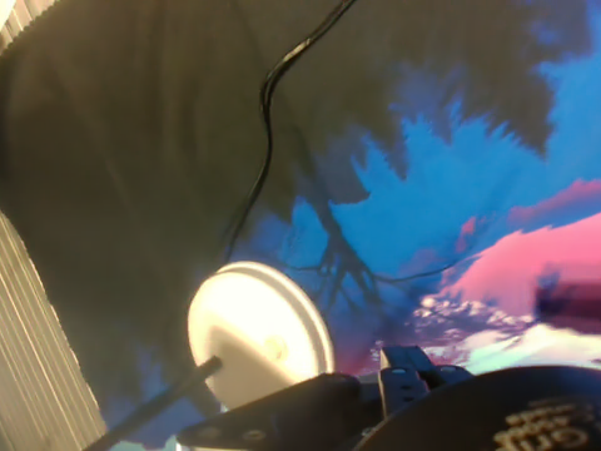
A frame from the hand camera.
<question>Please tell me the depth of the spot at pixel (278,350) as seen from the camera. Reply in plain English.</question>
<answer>The distance from the camera to the spot at pixel (278,350) is 43.9 centimeters.</answer>
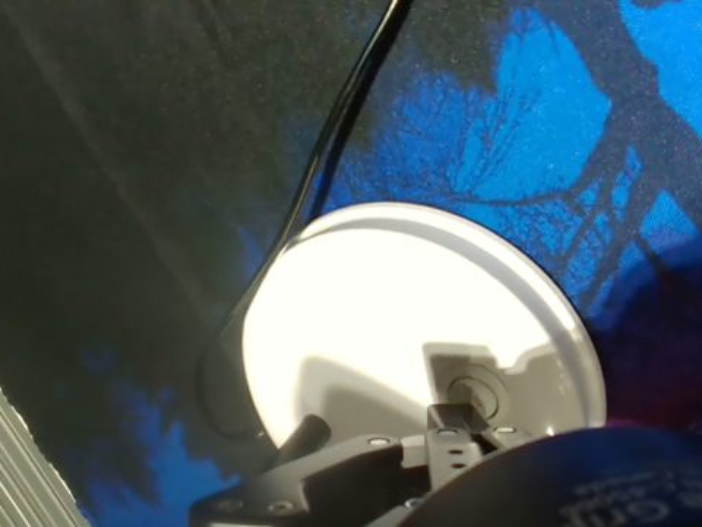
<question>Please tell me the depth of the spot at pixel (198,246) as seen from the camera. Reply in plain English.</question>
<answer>The distance from the camera to the spot at pixel (198,246) is 29.8 centimeters.</answer>
